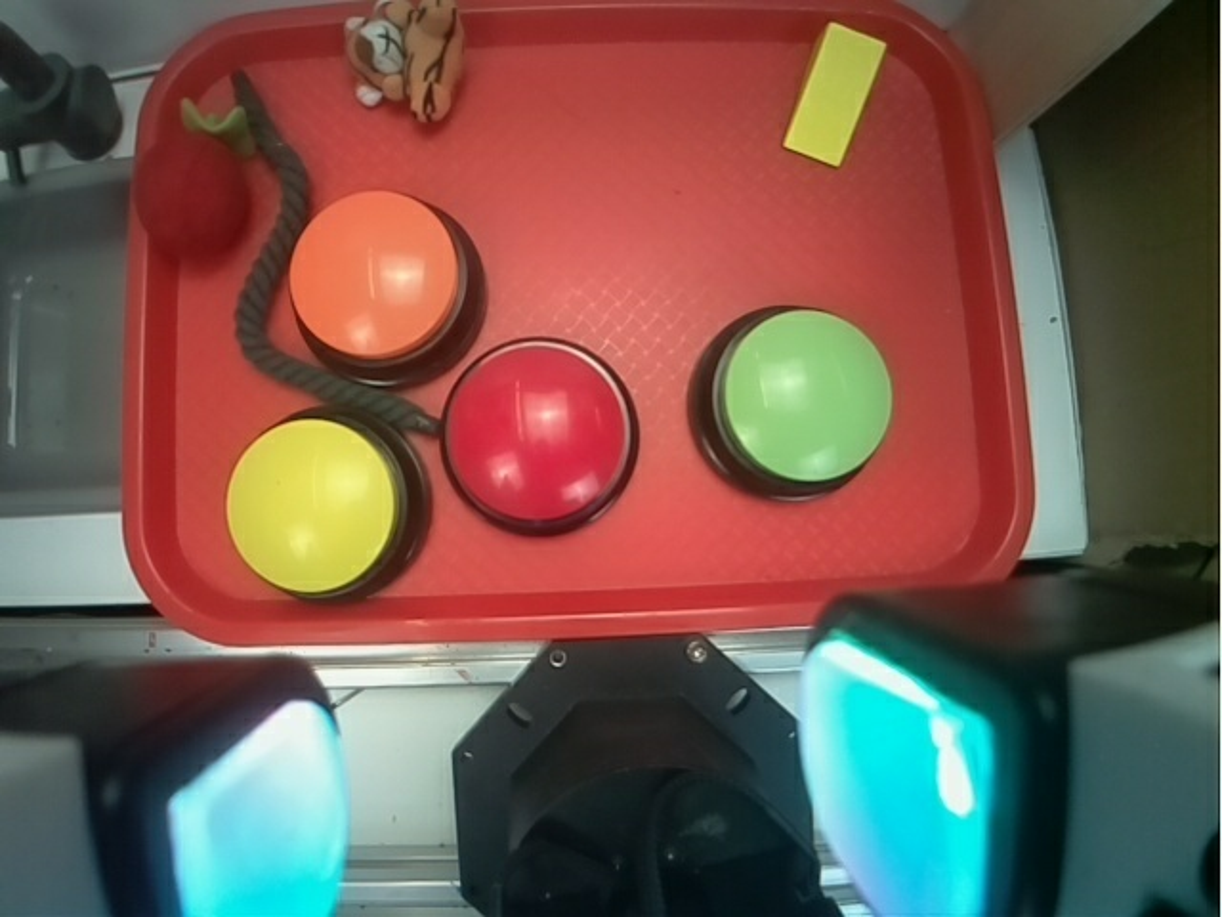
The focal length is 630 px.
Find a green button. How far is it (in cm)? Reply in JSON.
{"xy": [799, 400], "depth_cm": 25.9}
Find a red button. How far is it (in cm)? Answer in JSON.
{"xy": [539, 430], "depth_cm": 24.9}
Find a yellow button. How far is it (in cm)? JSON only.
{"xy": [316, 505], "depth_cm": 23.5}
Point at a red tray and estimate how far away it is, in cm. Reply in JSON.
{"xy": [611, 155], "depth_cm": 28.9}
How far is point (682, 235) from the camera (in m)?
0.288
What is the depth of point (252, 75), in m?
0.288
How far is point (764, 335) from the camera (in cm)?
26.1
